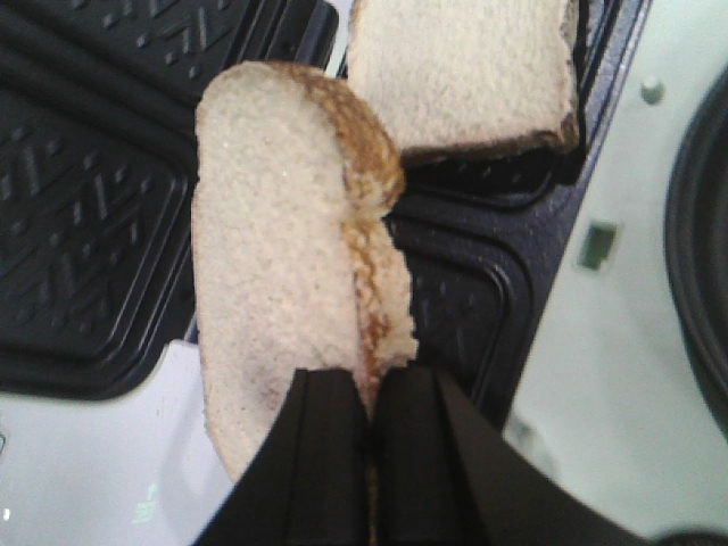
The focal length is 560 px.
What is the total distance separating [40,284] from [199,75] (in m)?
0.11

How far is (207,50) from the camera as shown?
0.26m

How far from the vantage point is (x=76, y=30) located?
219mm

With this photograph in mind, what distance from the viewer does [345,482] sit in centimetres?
7.7

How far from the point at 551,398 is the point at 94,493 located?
0.34m

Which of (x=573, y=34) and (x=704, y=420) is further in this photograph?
(x=573, y=34)

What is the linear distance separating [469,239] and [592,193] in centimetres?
4.6

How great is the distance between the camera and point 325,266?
114 millimetres

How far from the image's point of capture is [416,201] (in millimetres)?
235

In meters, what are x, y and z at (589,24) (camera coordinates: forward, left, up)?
(0.213, -0.086, 0.088)

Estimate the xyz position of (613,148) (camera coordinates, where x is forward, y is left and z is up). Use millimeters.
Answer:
(195, -87, 38)

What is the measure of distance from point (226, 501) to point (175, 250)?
0.21 m

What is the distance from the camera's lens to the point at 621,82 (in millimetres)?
199

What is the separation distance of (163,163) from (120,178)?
2.0 centimetres

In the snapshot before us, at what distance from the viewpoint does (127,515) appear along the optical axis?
0.37 m

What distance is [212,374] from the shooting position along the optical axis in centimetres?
16.4

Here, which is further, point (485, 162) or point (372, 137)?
point (485, 162)

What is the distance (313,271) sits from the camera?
11.7 centimetres

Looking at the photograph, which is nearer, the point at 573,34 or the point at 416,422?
the point at 416,422

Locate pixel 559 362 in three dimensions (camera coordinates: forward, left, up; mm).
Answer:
(188, -66, -34)

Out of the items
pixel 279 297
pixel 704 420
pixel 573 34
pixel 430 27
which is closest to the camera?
pixel 279 297

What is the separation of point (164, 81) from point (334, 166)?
0.562 feet

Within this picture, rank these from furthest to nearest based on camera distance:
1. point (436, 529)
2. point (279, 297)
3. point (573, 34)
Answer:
point (573, 34)
point (279, 297)
point (436, 529)
